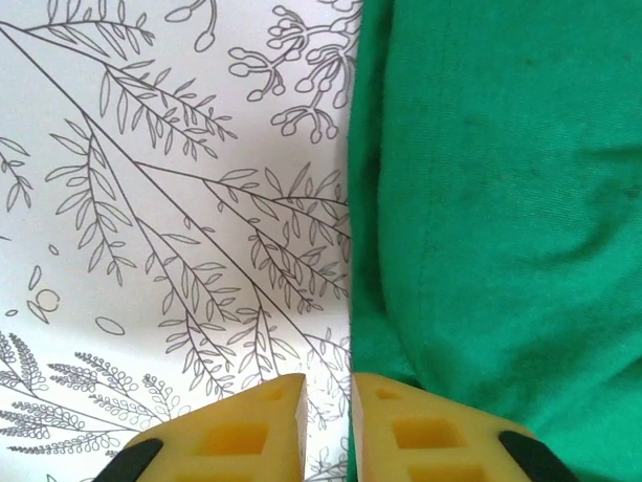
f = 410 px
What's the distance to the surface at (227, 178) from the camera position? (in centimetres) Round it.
~10cm.
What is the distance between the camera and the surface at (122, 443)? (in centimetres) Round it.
~12cm.
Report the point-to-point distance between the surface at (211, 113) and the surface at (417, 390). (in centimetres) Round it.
~8cm.
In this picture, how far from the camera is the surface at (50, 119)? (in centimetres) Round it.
~9cm.
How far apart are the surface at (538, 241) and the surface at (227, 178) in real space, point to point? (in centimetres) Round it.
~8cm.
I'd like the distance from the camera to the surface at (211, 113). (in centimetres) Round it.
~10cm.
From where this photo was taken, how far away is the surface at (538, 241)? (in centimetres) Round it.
~11cm.
